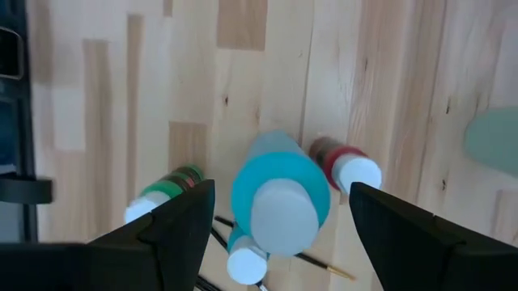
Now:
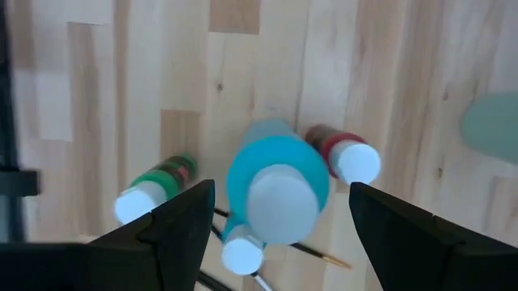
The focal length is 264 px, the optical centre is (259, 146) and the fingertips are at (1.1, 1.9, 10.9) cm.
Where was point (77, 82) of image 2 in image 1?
[90, 95]
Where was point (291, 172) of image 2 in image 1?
[293, 186]
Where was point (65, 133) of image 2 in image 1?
[79, 144]
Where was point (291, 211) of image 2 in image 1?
[292, 222]
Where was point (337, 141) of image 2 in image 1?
[340, 154]
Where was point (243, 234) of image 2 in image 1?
[247, 245]
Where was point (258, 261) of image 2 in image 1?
[262, 271]
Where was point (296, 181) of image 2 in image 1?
[298, 195]
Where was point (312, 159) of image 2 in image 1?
[313, 174]
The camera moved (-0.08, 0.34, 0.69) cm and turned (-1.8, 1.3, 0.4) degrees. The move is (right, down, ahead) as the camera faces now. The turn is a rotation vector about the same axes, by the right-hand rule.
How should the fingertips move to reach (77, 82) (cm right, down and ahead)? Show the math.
Match in image 1: (90, 95)
Lens distortion: small
Without the rotation = (90, 95) rotated by (1.8, -1.3, -0.4) degrees = (80, 87)
Shift in y = 87 - 82 = 5 px, too small to triangulate
Depth ≈ 24.9 cm
Right of the camera ≈ -17.4 cm
Down from the camera ≈ -6.2 cm
Offset = (right, down, depth) - fingertips = (-17.4, -6.2, 24.9) - (1.1, 1.9, 10.9) = (-18.5, -8.1, 14.0) cm
Is that point where the fingertips would close? no
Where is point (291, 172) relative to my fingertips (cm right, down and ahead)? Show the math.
Match in image 1: (293, 186)
Lens distortion: small
Without the rotation = (293, 186) rotated by (1.8, -1.3, -0.4) degrees = (287, 177)
Shift in y = 177 - 172 = 5 px, too small to triangulate
Depth ≈ 10.4 cm
Right of the camera = (x - centre x) * depth / focal length = (291 - 259) * 10.4 / 264 = 1.3 cm
Down from the camera = (y - centre y) * depth / focal length = (172 - 146) * 10.4 / 264 = 1.0 cm
Offset = (right, down, depth) - fingertips = (1.3, 1.0, 10.4) - (1.1, 1.9, 10.9) = (0.2, -0.9, -0.5) cm
Is that point where the fingertips would close? yes
